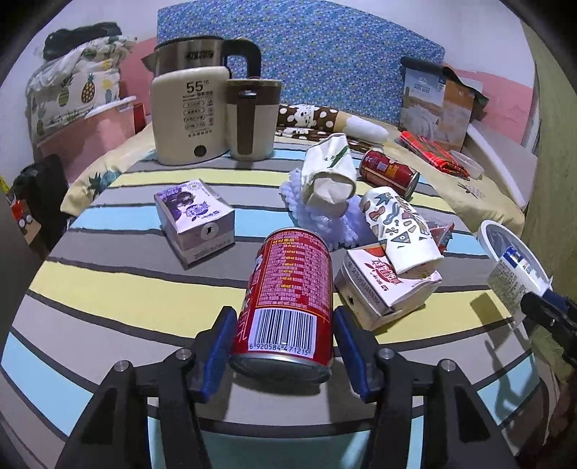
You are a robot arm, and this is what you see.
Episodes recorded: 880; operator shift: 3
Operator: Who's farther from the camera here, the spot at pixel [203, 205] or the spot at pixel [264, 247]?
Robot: the spot at pixel [203, 205]
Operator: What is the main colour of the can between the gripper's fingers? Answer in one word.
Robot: Red
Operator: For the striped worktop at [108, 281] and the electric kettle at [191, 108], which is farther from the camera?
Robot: the electric kettle
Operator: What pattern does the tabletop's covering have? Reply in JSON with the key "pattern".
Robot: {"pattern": "stripes"}
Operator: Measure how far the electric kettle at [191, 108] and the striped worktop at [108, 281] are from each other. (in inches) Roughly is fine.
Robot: approximately 10 in
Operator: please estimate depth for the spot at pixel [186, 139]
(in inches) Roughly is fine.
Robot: approximately 11 in
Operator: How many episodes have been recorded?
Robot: 880 episodes have been recorded.
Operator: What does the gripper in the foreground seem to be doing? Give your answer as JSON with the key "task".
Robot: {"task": "grasping a drink can"}
